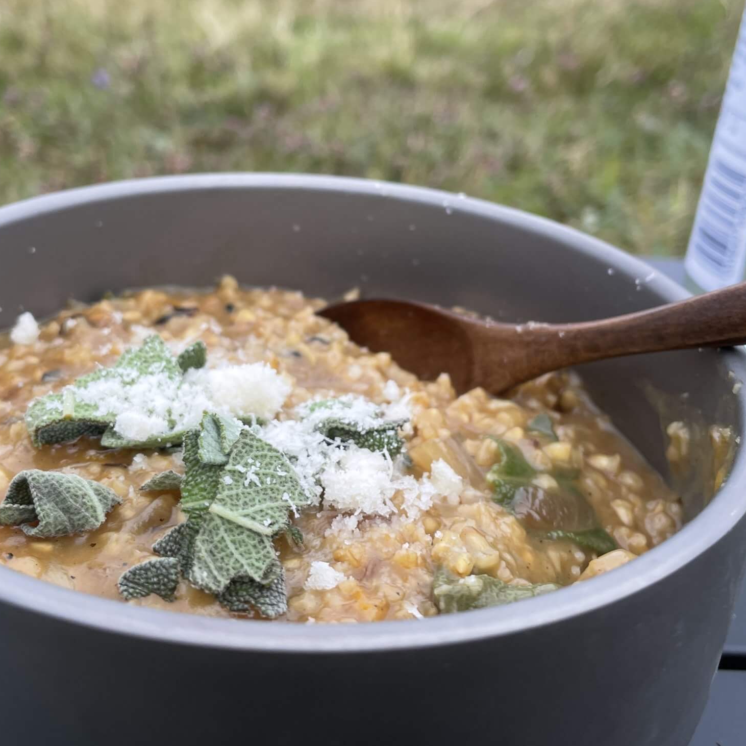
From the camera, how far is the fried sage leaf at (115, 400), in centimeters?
22.5 cm
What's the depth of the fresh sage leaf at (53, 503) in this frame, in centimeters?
20.0 cm
